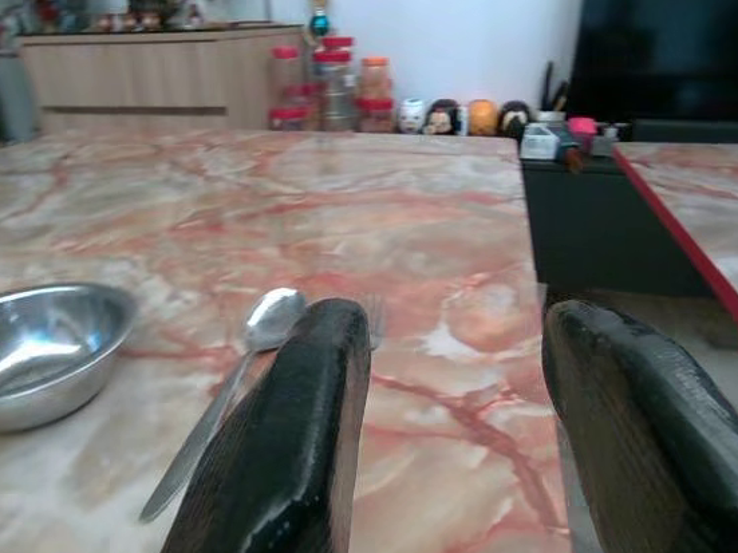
depth at the spot at pixel 359,141 ... 91.3 cm.
viewer distance to the spot at pixel 109,528 ... 22.9 cm.
the spot at pixel 431,538/the spot at pixel 232,263 closer to camera ... The spot at pixel 431,538.
